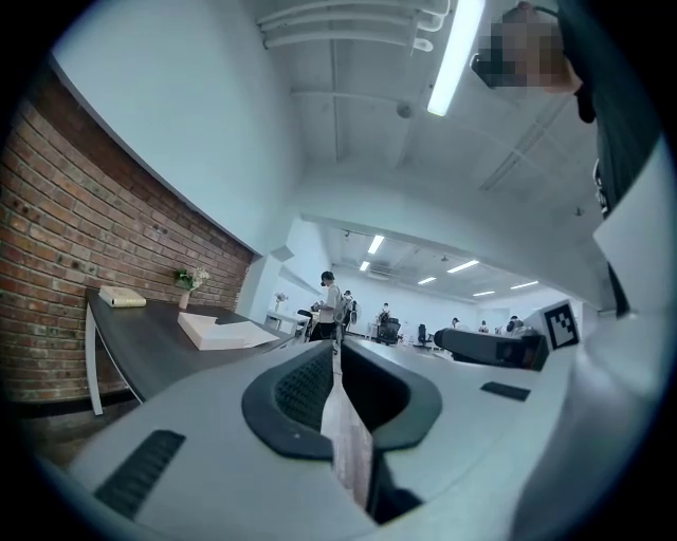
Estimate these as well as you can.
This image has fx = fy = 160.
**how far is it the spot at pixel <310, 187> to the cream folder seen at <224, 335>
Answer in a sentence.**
Between the spot at pixel <310, 187> and the cream folder seen at <224, 335>, the distance is 2.06 meters.

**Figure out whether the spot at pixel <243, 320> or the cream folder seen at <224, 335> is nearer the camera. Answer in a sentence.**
Measured from the camera, the closer of the cream folder seen at <224, 335> and the spot at pixel <243, 320> is the cream folder seen at <224, 335>.

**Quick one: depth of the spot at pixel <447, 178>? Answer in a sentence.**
The picture puts the spot at pixel <447, 178> at a depth of 2.03 meters.

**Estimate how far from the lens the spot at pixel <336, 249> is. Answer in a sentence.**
Looking through the camera, the spot at pixel <336, 249> is about 5.31 meters away.

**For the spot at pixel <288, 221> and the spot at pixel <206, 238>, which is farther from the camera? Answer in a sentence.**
Measured from the camera, the farther of the spot at pixel <288, 221> and the spot at pixel <206, 238> is the spot at pixel <288, 221>.

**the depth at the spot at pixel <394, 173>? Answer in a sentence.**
Relative to the camera, the spot at pixel <394, 173> sits at a depth of 2.08 meters.

